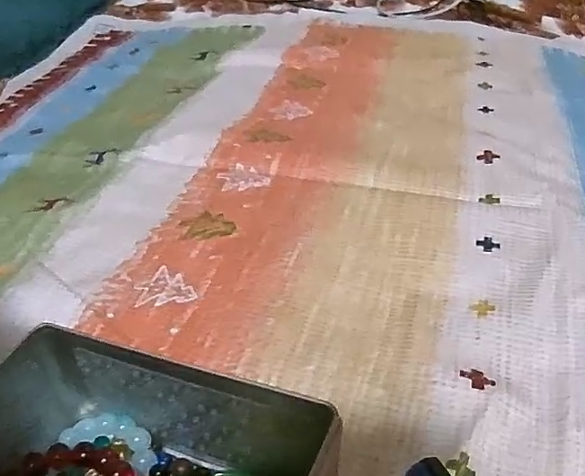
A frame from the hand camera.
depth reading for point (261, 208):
40 cm.
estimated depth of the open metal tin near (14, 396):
21 cm.
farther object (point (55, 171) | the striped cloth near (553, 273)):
Point (55, 171).
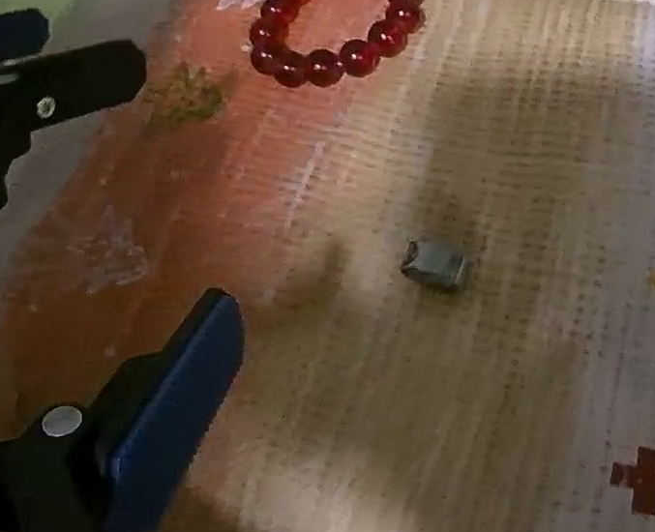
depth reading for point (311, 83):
21 cm.
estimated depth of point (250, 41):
23 cm.
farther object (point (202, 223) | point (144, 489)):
Point (202, 223).
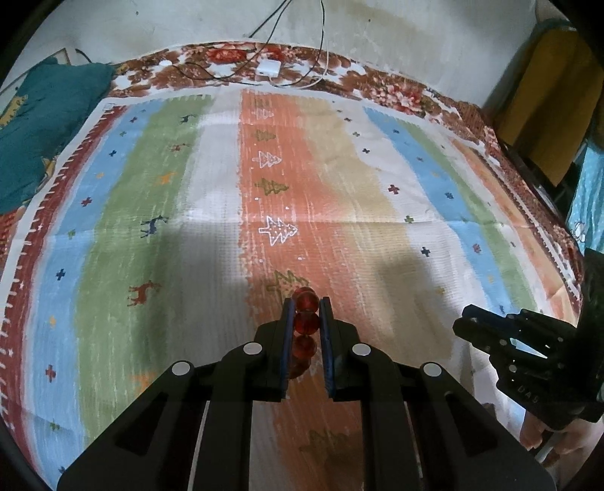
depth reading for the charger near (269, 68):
55 cm.
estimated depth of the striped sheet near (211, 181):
27 cm.
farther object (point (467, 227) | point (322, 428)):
Point (467, 227).
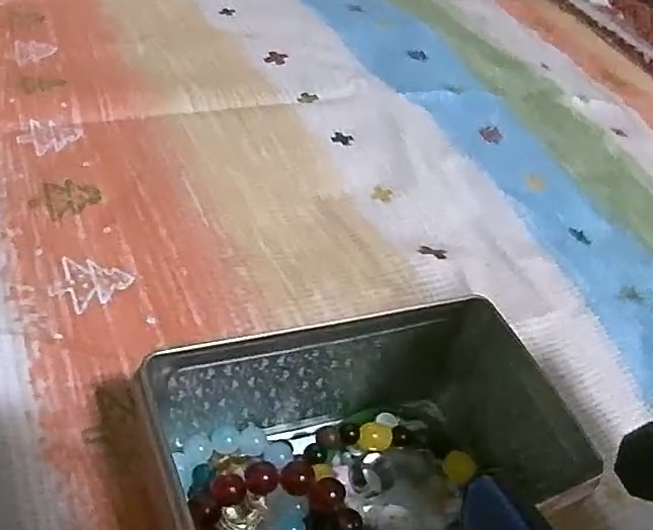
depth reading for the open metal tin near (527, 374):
23 cm.
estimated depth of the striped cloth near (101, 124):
38 cm.
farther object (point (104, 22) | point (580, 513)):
Point (104, 22).
